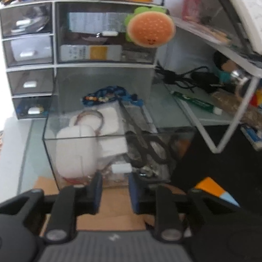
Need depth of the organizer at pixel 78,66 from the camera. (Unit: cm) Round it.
25 centimeters
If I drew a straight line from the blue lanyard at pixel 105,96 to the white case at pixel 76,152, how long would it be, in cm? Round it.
14 centimeters
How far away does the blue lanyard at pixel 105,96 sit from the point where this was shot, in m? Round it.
0.28 meters
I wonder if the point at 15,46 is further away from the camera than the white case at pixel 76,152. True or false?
true
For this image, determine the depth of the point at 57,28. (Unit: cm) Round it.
21 centimeters
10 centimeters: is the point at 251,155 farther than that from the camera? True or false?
true
